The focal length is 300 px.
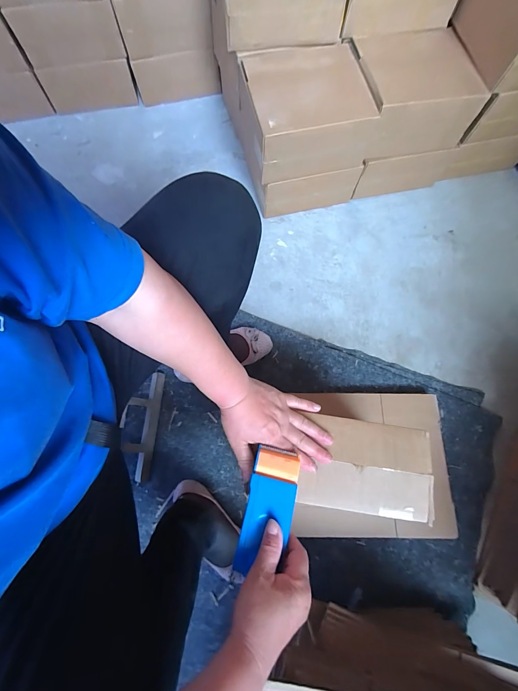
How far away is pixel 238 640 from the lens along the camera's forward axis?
271mm

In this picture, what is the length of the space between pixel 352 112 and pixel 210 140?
47.1 centimetres

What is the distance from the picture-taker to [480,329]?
79.9 cm

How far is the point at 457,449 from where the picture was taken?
27.71 inches

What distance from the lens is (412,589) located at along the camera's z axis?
24.38 inches

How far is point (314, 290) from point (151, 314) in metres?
0.599

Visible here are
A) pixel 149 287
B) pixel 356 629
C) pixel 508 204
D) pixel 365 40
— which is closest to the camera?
pixel 149 287

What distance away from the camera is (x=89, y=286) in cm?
24.2

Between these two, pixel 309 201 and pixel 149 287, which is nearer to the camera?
pixel 149 287

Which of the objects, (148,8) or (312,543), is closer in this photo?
(312,543)

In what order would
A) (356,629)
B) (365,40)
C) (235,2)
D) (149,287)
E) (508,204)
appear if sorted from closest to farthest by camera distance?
1. (149,287)
2. (356,629)
3. (235,2)
4. (365,40)
5. (508,204)

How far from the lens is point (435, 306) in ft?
2.665

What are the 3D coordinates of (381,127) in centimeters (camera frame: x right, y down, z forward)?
(25.6, -45.9, 66.4)

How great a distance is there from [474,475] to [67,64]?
145.8 cm

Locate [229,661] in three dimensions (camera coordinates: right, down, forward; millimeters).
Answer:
(-27, 279, 258)

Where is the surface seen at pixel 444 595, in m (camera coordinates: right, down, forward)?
(0.371, 0.504, 0.611)

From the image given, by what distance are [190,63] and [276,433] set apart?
1002mm

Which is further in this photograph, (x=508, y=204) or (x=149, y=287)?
(x=508, y=204)

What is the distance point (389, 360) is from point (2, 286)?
0.765 m

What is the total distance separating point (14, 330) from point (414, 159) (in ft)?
3.040

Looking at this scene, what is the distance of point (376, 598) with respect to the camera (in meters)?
0.613

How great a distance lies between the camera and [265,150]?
2.161 ft

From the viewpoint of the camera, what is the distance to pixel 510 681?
1.610ft
